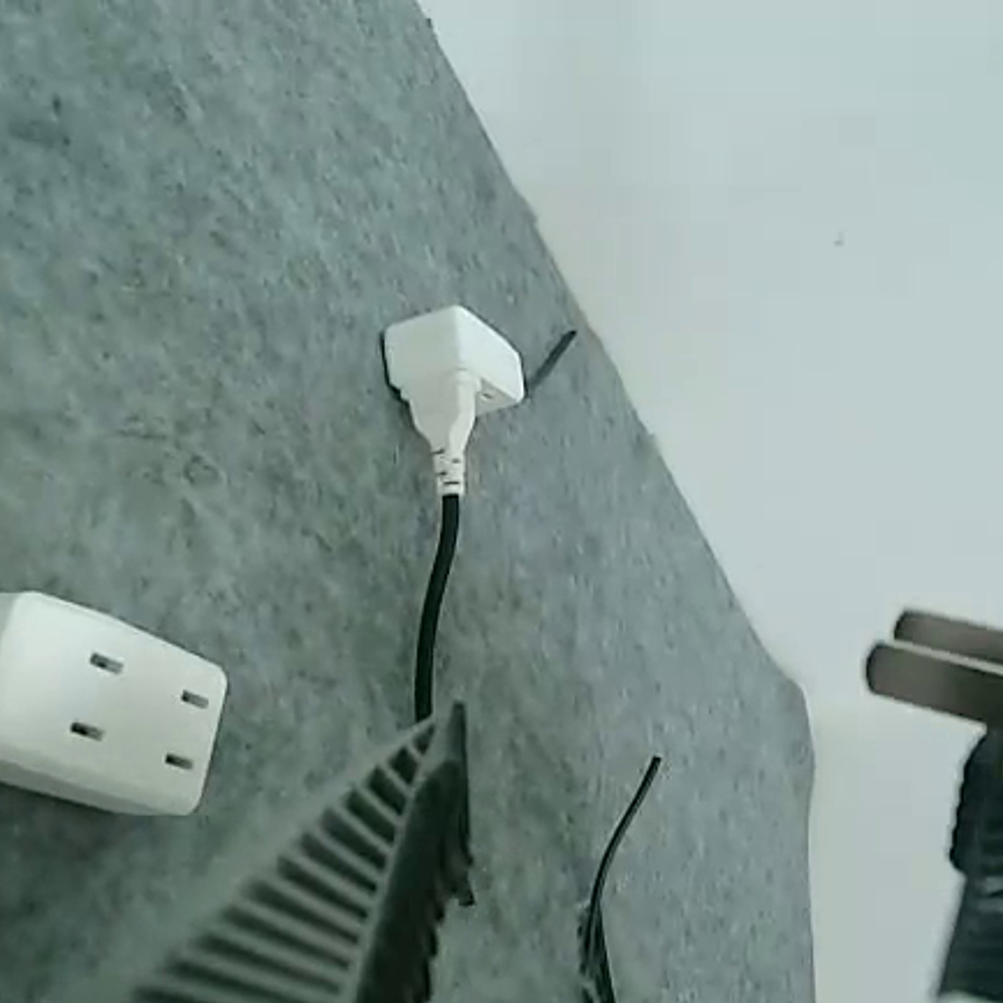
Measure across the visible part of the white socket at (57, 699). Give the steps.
Actual size ≈ 3.1 cm
Opposite edges: (30, 791), (85, 607)
Apparent size = √((85 - 30)² + (791 - 607)²) = 192 px
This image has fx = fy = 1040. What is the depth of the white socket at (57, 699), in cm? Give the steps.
Distance = focal length · actual size / apparent size = 1040 · 3.1 / 192 = 16.8 cm
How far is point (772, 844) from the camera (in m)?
0.646
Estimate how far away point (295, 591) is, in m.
0.262
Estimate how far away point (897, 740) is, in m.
0.788
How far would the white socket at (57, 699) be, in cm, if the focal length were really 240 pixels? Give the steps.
Distance = focal length · actual size / apparent size = 240 · 3.1 / 192 = 3.9 cm
